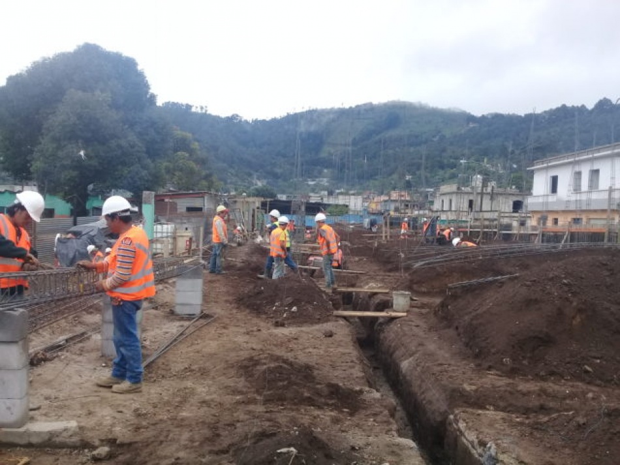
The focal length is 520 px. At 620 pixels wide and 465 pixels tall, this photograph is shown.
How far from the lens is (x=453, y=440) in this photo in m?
5.28

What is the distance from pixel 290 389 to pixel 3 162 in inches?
1093

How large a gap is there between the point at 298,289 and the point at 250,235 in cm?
2001

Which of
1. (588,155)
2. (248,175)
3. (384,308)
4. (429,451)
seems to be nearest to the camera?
(429,451)

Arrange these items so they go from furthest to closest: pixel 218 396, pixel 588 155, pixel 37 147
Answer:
pixel 588 155 > pixel 37 147 > pixel 218 396

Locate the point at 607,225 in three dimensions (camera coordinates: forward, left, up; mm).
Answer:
(17688, -10111, 244)

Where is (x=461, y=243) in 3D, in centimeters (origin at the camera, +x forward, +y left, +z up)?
(1655, -482, -35)

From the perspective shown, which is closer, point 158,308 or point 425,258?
point 158,308

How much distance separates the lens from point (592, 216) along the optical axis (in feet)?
91.2

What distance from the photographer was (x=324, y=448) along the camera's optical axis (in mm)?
3762

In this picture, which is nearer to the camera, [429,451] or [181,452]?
[181,452]

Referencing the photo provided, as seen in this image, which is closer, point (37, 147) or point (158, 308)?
point (158, 308)

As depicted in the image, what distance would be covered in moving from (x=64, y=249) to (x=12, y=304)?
26.2ft

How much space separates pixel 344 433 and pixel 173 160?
36.9m

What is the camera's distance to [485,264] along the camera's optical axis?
1345cm

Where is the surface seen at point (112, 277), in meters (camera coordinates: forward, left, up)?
(4.73, 1.79, -0.41)

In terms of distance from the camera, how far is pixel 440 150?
2697 inches

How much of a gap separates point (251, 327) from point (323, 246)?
3672 millimetres

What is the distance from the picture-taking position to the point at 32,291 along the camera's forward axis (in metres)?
4.78

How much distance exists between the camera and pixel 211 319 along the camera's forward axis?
8.64 m

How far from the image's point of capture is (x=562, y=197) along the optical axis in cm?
3259

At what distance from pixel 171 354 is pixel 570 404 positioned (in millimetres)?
4542

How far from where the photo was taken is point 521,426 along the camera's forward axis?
4934 millimetres
